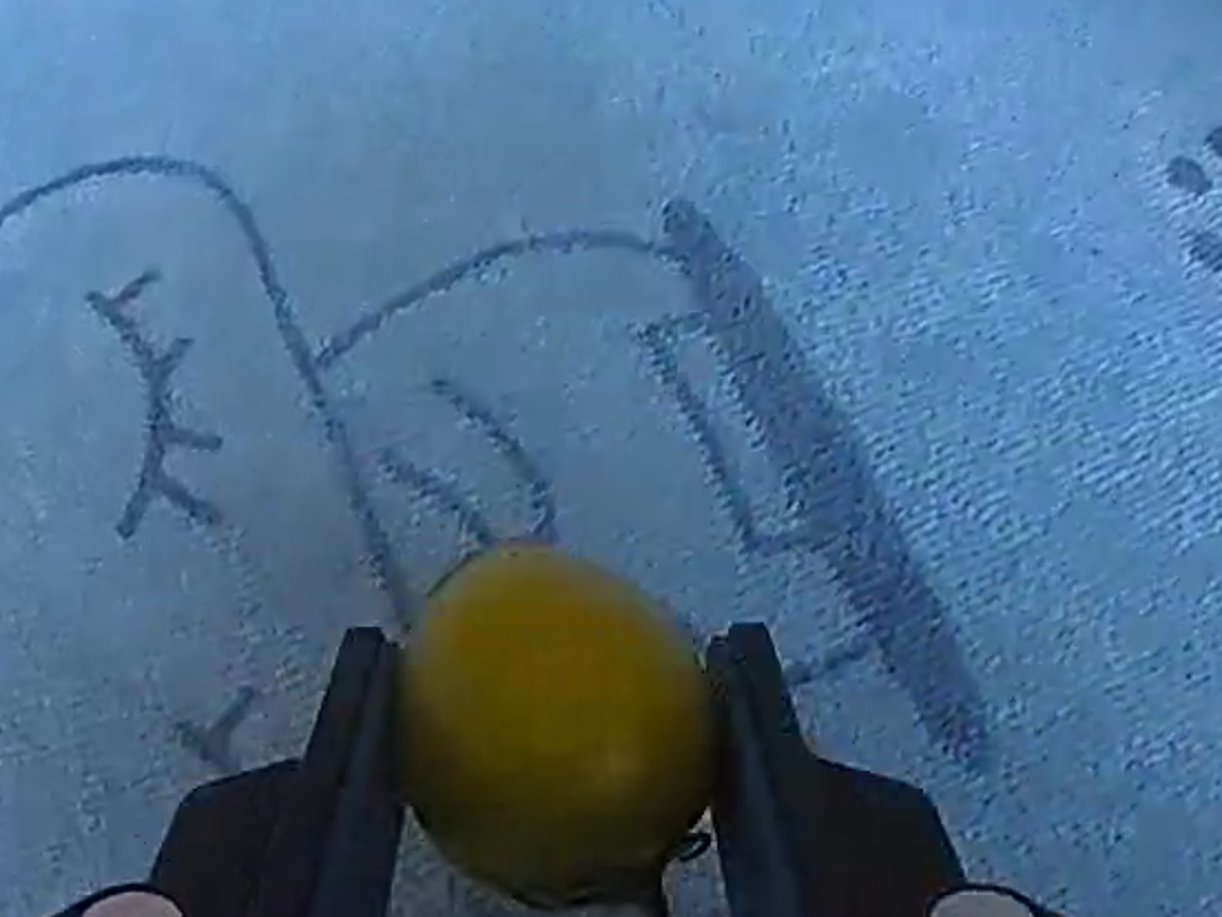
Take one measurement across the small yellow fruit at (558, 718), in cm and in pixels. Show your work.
Actual size ≈ 2.9 cm
Edge pixels: (480, 877), (625, 586)
Size in the image = √((625 - 480)² + (877 - 586)²) = 325 px
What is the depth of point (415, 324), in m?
0.185
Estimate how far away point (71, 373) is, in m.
0.178
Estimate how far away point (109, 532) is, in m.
0.165
